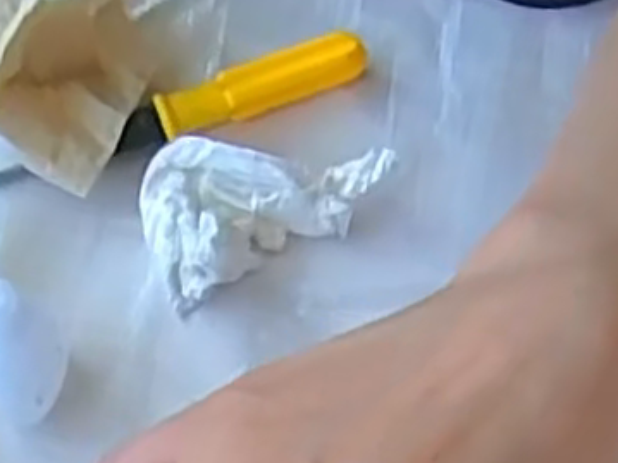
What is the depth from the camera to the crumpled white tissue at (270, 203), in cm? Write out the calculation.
Opposite edges: (153, 266), (393, 149)
Actual size across the line of sight ≈ 9.4 cm
Size in the image = sqrt((393 - 153)^2 + (266 - 149)^2) = 267 px
Focal length ≈ 1150 px
Distance from the camera = focal length * actual size / size in the image = 1150 * 9.4 / 267 = 40.5 cm
